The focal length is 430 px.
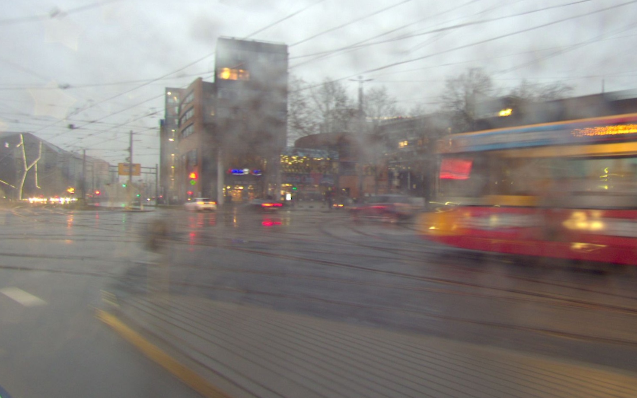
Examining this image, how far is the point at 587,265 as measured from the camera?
831cm

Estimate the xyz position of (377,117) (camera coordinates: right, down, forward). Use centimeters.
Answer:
(1004, -1345, 7220)

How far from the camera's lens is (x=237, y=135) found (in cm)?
5779

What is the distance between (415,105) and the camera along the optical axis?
78.3 m

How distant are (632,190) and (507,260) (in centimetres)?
276

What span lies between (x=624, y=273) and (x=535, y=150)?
3847 mm

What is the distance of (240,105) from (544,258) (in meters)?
53.3

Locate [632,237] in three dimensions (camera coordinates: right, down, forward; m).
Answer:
(5.65, 0.67, 7.50)

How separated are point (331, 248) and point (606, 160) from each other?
22.9ft

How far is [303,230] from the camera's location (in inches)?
748

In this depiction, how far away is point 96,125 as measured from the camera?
26.1 metres

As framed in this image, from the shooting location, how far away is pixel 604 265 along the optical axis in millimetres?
7943

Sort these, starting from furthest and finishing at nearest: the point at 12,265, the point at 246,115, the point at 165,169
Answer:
the point at 165,169 > the point at 246,115 > the point at 12,265

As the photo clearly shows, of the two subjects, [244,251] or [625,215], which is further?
[244,251]

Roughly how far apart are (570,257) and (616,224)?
1.02 meters

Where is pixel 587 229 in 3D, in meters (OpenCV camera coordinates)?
(5.12, 0.56, 7.97)

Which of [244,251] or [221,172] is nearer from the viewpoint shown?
[244,251]

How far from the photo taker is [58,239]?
1593 centimetres

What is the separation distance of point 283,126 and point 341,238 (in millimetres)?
43582

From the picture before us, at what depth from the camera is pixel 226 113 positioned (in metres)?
56.6

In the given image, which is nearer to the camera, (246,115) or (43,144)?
(43,144)

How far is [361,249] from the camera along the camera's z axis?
38.2 ft

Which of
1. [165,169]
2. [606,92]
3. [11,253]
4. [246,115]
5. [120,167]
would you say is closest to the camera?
[606,92]
